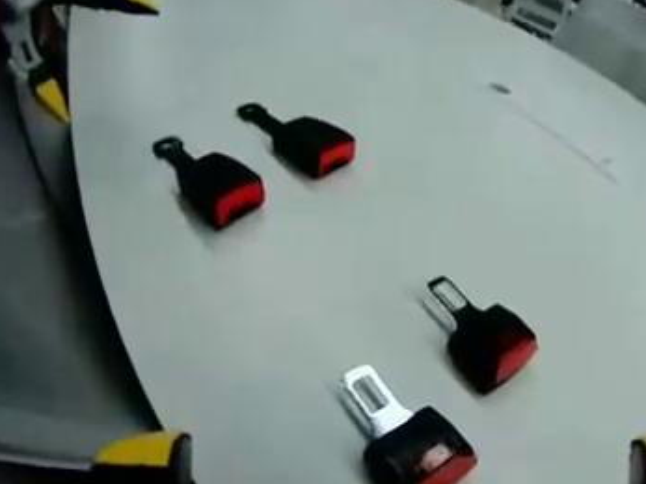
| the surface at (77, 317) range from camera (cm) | 25.0 |
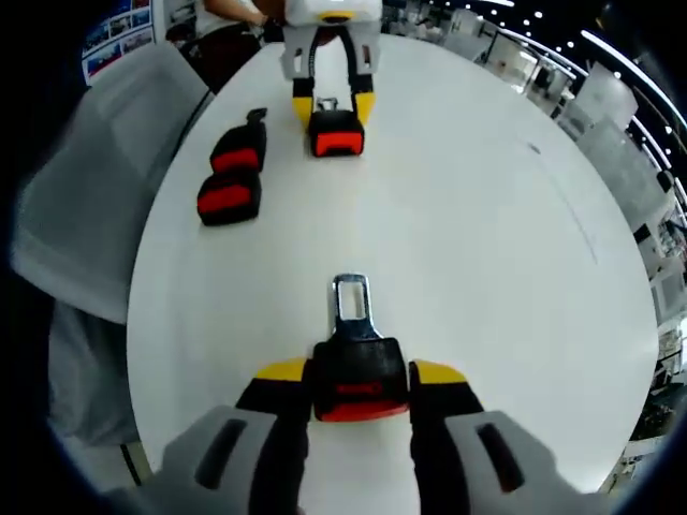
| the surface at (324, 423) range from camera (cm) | 11.5 |
